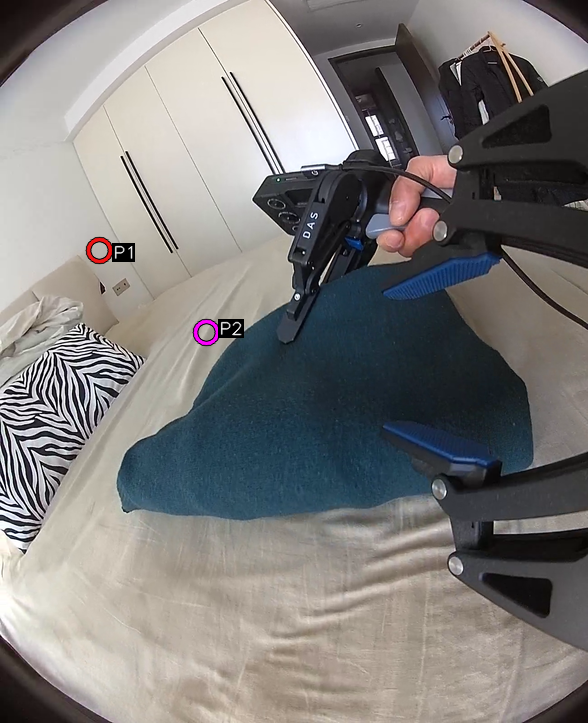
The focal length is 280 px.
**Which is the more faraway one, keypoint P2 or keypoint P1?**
keypoint P1

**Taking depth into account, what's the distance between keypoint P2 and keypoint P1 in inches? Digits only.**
76.2

